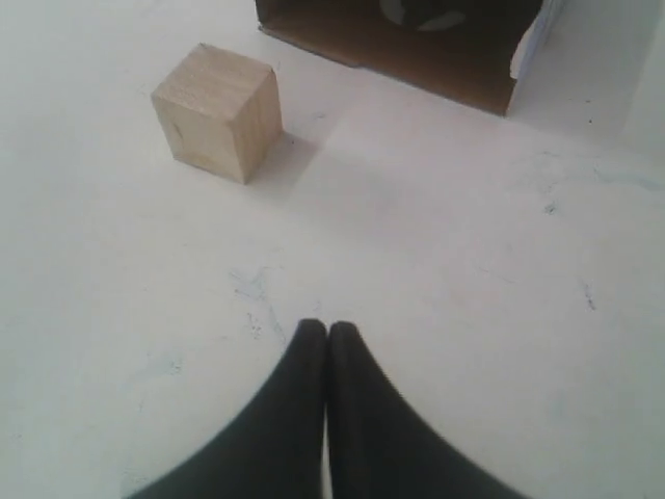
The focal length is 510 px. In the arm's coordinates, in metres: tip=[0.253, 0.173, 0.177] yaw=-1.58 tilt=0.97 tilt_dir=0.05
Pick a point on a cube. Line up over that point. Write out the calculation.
Cube: at (218, 111)
Spot straight below the gripper: (353, 489)
Gap right in the image ≈ -0.085 m
Gap up in the image ≈ 0.222 m
Image right, in the arm's axes = (cos(yaw), sin(yaw)) = (cos(-1.58), sin(-1.58)) = (-0.009, -1.000)
Image up, in the arm's axes = (-sin(yaw), cos(yaw)) = (1.000, -0.009)
Move = gap right × image right + gap up × image up = -0.085 × (-0.009, -1.000) + 0.222 × (1.000, -0.009) = (0.223, 0.083) m
New position = tip + move = (0.253, 0.173) + (0.223, 0.083) = (0.476, 0.256) m
Length of the move = √(0.223² + 0.083²) = 0.238 m
Lined up before the move (within 0.02 m)? 0.238 ≥ 0.02, so no
